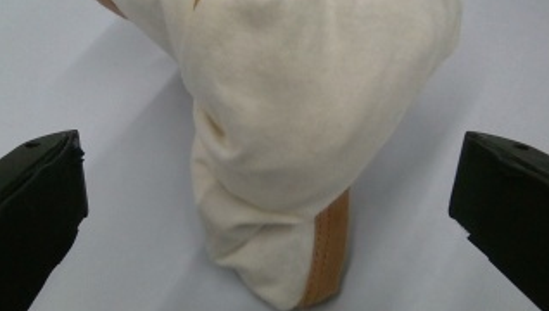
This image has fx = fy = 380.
As for the surface at (126, 282) and the surface at (9, 87), the farther away is the surface at (9, 87).
From the camera's viewpoint, the closer of the surface at (441, 97) and the surface at (252, 192) is the surface at (252, 192).
Between the surface at (354, 26) and the surface at (97, 106), the more distant from the lens is the surface at (97, 106).
In the real scene, the surface at (252, 192) and the surface at (354, 26) are separated by 52 mm, point to point.
Measured from the camera, the surface at (125, 94) is 159 mm away.
The distance from the surface at (97, 106) to the surface at (9, 87) is 45 mm.
The surface at (441, 97) lies at a distance from the surface at (125, 94) of about 135 mm.
